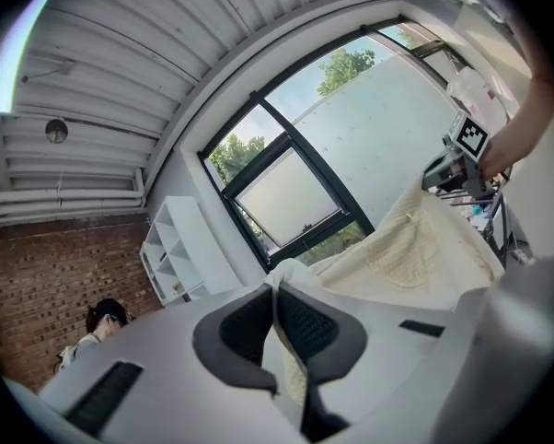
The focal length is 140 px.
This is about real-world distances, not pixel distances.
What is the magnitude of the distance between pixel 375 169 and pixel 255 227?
122.9cm

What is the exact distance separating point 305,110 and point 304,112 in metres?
0.031

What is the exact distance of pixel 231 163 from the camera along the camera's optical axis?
1.402 meters

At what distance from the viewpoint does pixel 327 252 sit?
3.913 feet

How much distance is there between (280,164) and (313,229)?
68.0 centimetres

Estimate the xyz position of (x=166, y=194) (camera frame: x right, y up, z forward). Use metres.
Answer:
(-1.297, 0.309, 1.345)

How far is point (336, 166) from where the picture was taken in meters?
1.042

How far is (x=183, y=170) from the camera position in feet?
3.867

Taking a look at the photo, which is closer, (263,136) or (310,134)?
(310,134)

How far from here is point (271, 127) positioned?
1176 mm

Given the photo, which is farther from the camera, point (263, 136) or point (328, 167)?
point (263, 136)

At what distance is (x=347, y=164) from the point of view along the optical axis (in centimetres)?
100.7

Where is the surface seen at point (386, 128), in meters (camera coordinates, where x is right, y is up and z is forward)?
(0.908, 0.763, 0.836)

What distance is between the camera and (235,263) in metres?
1.039

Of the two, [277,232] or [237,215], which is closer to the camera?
[237,215]

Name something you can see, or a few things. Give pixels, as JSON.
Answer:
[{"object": "cloth", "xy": [411, 250]}]

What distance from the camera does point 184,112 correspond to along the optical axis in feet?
3.182

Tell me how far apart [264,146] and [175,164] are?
3.256ft
